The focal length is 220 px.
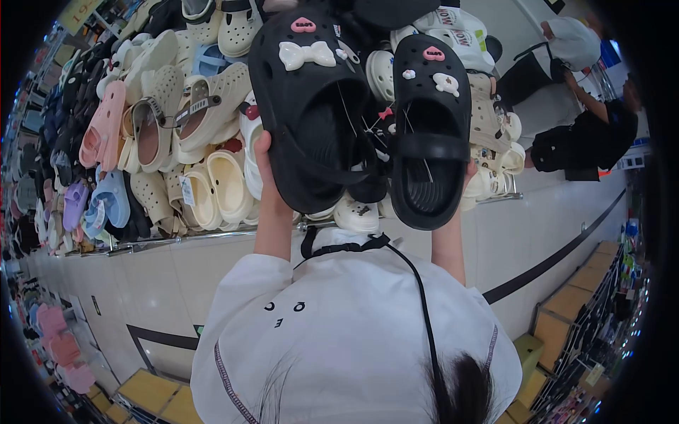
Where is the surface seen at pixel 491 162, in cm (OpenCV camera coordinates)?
(49.3, -15.2, 50.2)

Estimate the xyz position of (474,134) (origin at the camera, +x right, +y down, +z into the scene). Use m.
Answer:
(0.380, -0.203, 0.438)

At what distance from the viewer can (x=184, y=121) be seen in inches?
14.43

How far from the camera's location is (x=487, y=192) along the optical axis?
50.3 cm

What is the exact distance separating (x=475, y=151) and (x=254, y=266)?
0.640 metres

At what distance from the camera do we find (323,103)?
245 mm

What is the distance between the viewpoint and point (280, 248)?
0.330 metres

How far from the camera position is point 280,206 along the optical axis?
303 mm

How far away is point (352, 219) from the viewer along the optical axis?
1.566ft

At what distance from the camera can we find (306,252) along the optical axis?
0.423m

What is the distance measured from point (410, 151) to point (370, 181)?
0.276m

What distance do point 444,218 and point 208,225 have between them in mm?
544

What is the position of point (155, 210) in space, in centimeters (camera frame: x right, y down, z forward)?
(-49.8, -0.9, 48.8)

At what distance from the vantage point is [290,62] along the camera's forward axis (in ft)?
0.556

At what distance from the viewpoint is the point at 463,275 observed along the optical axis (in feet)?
1.102
